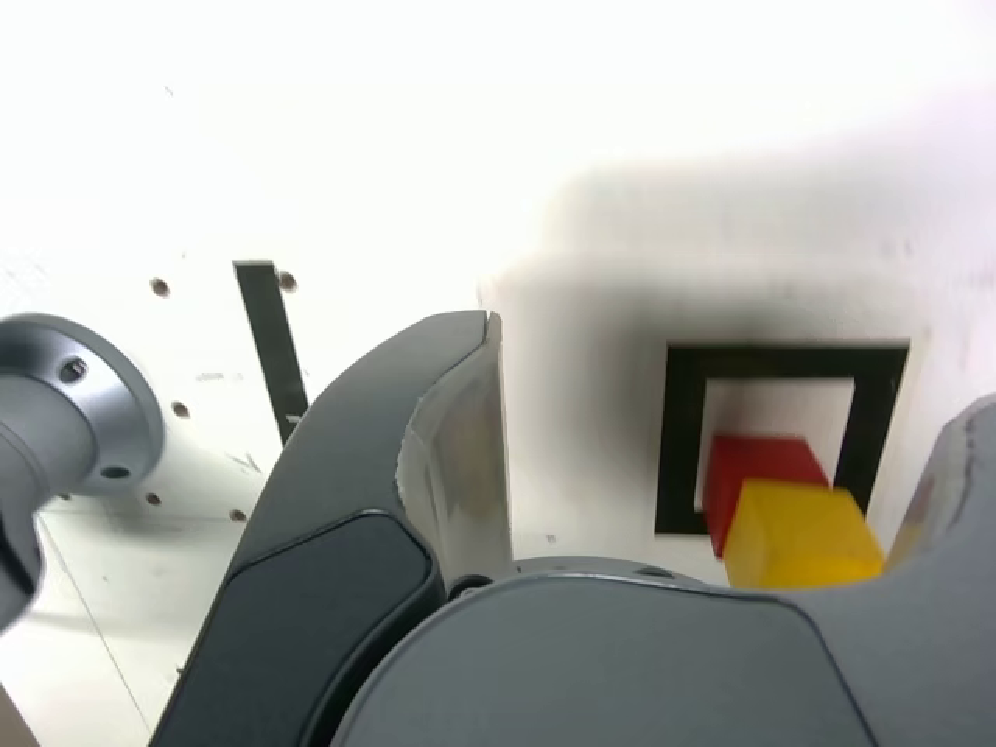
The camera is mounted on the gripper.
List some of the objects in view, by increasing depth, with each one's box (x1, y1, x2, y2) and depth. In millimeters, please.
yellow block: [724, 479, 884, 588]; 215 mm
red block: [703, 434, 829, 557]; 260 mm

